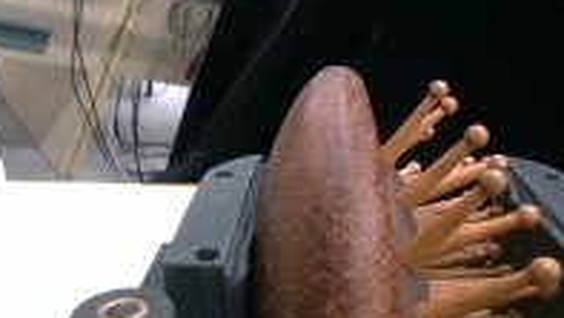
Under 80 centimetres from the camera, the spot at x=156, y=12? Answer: No.
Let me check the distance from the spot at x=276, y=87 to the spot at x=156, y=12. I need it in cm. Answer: 39
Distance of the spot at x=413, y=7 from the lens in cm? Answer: 144
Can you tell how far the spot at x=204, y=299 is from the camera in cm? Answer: 8
